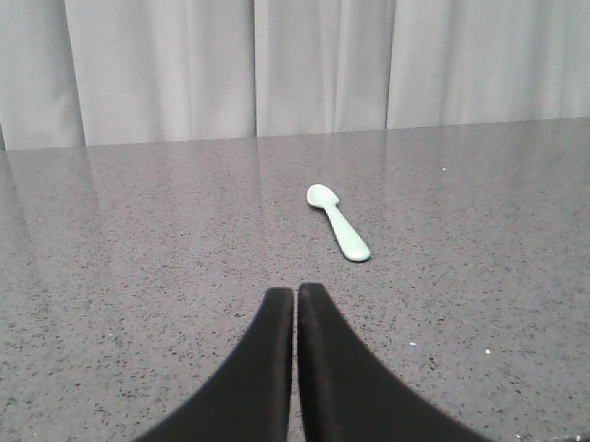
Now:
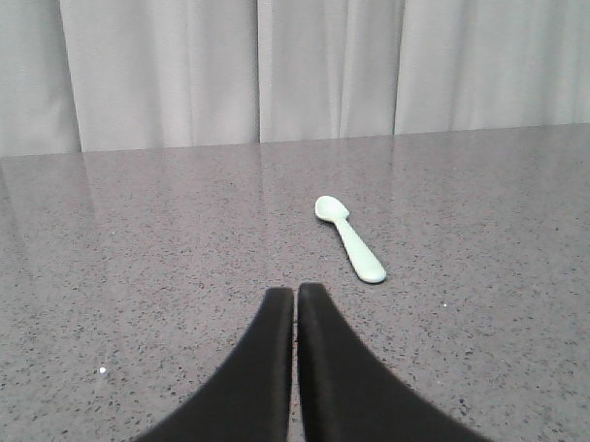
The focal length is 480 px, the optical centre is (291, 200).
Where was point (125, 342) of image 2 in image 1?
[130, 312]
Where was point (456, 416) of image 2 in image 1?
[426, 371]
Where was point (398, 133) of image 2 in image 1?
[390, 127]
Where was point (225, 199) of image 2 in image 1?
[223, 188]
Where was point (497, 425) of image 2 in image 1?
[461, 377]
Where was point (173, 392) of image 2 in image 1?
[174, 352]
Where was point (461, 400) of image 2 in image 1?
[431, 358]
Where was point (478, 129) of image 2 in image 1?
[468, 124]
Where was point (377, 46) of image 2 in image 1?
[370, 43]
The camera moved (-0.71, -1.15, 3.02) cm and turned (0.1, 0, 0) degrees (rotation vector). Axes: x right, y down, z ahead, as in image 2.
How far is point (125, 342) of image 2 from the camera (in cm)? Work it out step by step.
Match in image 1: (130, 312)
Lens distortion: small
Corrected for the turn = (130, 312) rotated by (-0.1, 0, 0) degrees = (130, 313)
Parallax in y = 313 - 342 = -29 px
Pixels from centre = 313 - 200 = 113 px
Depth = (focal length × move down - pixels from centre × move ahead) / parallax = (480 × (-1.15) - 113 × 3.02) / (-29) = (-552 - 341.26) / (-29) = -893.26 / (-29) = 30.8 cm
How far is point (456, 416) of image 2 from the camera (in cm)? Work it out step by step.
Match in image 1: (426, 371)
Lens distortion: small
Corrected for the turn = (426, 371) rotated by (-0.1, 0, 0) degrees = (426, 372)
Parallax in y = 372 - 416 = -44 px
Pixels from centre = 372 - 200 = 172 px
Depth = (focal length × move down - pixels from centre × move ahead) / parallax = (480 × (-1.15) - 172 × 3.02) / (-44) = (-552 - 519.44) / (-44) = -1071.44 / (-44) = 24.4 cm
